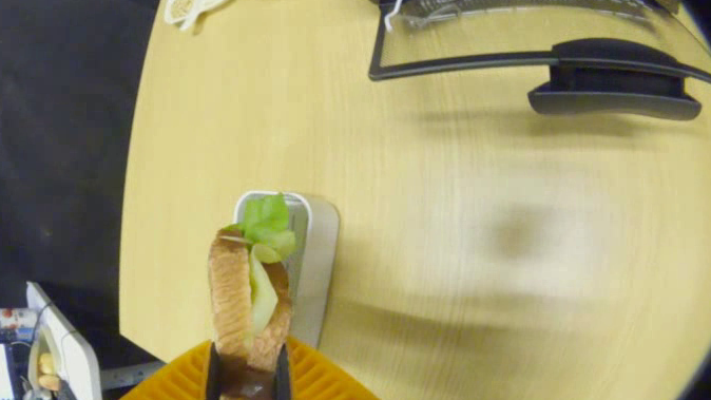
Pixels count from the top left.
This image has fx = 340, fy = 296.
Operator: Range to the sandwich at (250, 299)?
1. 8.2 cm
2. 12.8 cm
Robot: 2.
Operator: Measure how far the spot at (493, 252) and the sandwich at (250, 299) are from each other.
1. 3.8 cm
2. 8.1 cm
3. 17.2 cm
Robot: 3.
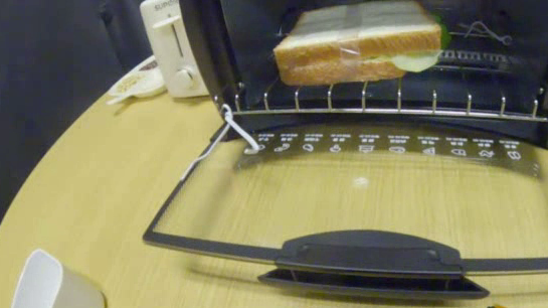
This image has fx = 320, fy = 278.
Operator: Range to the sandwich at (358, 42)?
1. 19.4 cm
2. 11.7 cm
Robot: 1.
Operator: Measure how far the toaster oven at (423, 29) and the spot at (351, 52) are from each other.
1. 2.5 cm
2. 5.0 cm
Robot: 2.
